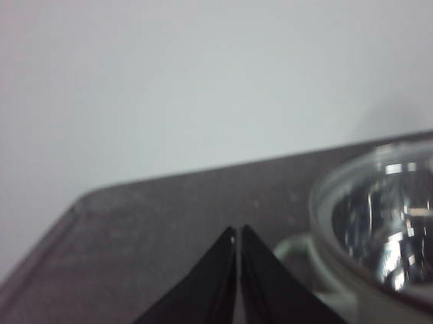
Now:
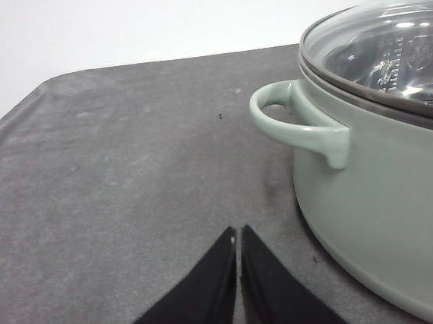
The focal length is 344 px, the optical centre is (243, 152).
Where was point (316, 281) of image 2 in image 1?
out of view
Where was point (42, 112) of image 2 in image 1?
[78, 231]
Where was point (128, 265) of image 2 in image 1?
out of view
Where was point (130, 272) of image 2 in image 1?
out of view
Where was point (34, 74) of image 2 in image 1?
[71, 190]
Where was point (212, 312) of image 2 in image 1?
on the gripper
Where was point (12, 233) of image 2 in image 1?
out of view
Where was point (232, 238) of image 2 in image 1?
on the gripper
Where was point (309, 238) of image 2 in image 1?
out of view
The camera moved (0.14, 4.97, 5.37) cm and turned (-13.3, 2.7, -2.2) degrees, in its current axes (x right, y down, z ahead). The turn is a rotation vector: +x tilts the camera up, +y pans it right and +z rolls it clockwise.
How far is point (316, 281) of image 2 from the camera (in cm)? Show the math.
Match in image 1: out of view, so can't triangulate
Depth by eye: about 24.4 cm
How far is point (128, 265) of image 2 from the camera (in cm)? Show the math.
Match in image 1: out of view, so can't triangulate
Depth by eye: about 27.7 cm
